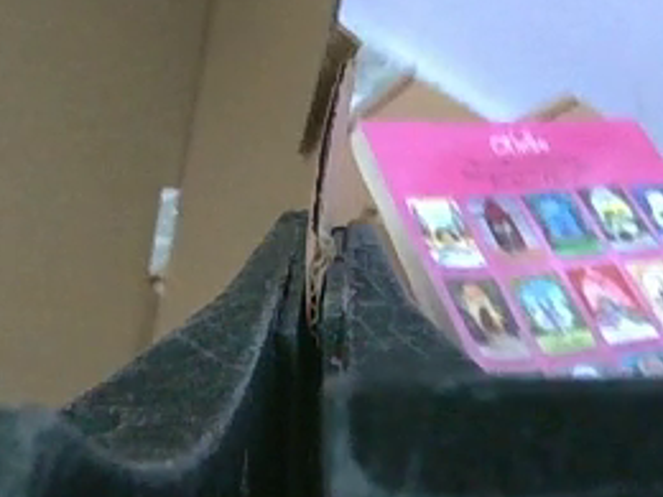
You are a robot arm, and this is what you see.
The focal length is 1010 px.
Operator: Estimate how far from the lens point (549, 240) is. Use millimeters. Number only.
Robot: 352
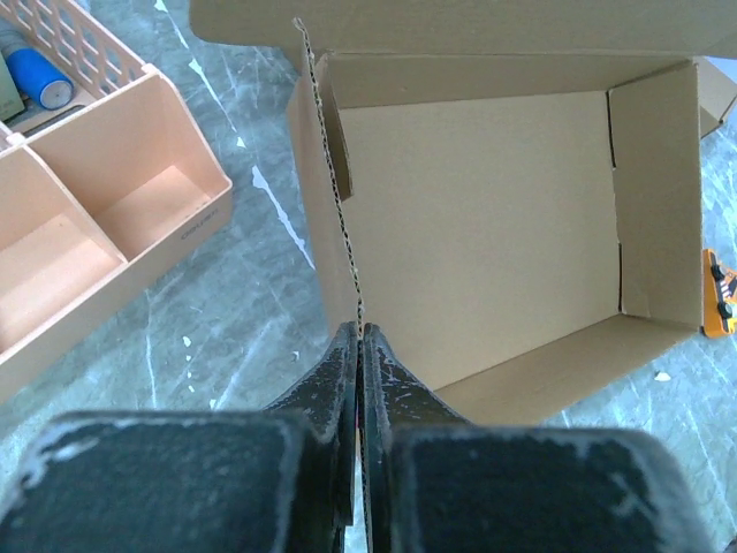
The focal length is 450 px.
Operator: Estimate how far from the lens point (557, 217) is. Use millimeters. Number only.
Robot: 334
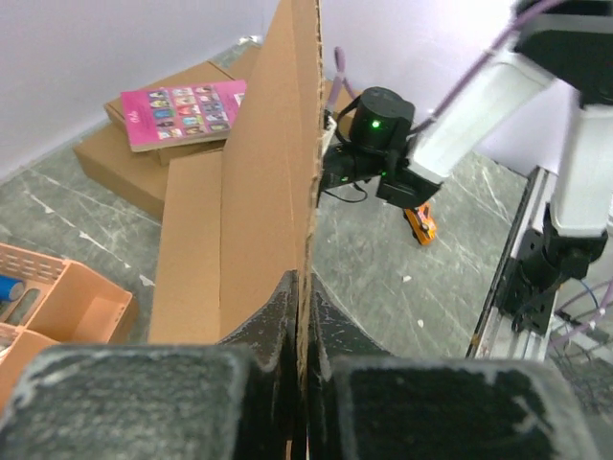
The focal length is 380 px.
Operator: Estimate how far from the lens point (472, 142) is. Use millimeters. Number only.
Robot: 422
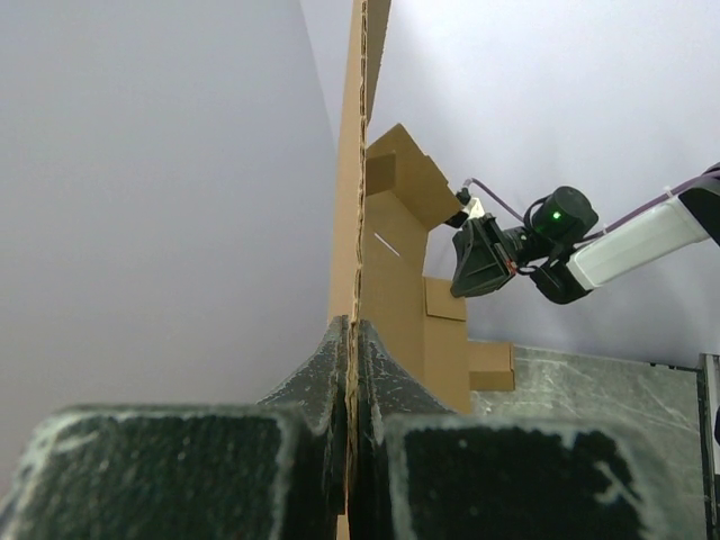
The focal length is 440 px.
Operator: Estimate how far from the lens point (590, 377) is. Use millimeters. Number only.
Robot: 829
